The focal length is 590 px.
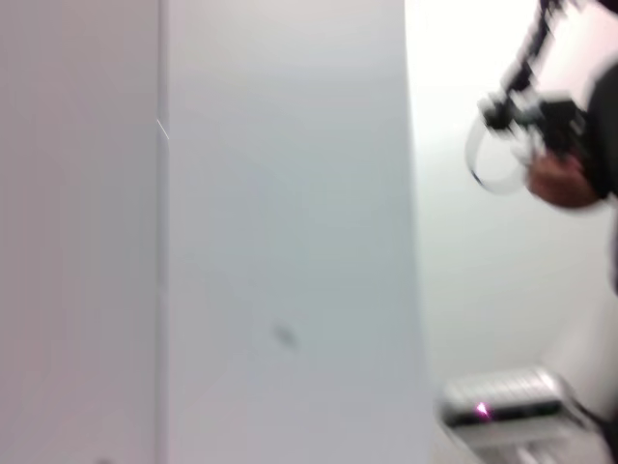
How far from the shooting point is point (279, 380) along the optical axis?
74.6cm

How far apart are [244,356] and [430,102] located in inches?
36.97

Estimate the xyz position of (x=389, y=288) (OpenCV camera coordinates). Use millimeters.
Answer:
(108, 67, 727)

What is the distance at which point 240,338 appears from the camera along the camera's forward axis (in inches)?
29.89

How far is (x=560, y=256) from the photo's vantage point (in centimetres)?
135.4

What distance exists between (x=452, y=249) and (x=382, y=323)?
0.74 meters

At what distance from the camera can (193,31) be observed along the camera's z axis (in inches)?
31.10

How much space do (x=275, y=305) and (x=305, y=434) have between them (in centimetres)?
16.3

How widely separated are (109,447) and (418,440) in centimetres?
35.9

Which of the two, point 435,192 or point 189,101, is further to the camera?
point 435,192

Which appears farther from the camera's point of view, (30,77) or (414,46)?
(414,46)

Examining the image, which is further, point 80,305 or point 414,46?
point 414,46

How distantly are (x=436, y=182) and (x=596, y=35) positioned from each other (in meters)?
0.49

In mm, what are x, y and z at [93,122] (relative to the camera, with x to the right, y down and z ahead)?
(-246, -132, 698)

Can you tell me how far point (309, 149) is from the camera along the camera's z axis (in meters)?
0.76

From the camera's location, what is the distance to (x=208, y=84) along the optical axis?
2.571 feet

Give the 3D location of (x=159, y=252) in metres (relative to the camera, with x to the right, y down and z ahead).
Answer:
(-0.183, 0.023, 0.756)

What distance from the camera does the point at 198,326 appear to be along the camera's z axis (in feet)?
2.53

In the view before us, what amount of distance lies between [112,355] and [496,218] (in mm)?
997

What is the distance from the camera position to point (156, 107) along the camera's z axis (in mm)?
770

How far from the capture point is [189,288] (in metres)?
0.78
